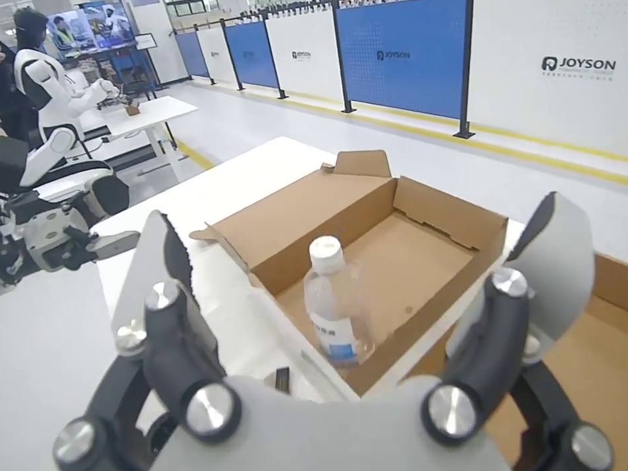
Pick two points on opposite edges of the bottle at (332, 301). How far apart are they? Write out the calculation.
Real size: about 6.0 cm
Opposite edges: (306, 307), (365, 295)
Apparent size = sqrt((365 - 306)^2 + (307 - 295)^2) = 60 px
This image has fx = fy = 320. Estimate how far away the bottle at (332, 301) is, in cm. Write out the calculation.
Depth = focal length * real size / apparent size = 320 * 6.0 / 60 = 32.0 cm
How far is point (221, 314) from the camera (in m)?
0.48
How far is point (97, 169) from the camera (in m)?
2.39
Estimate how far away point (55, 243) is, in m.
0.33
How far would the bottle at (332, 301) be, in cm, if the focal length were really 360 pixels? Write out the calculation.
Depth = focal length * real size / apparent size = 360 * 6.0 / 60 = 36.0 cm
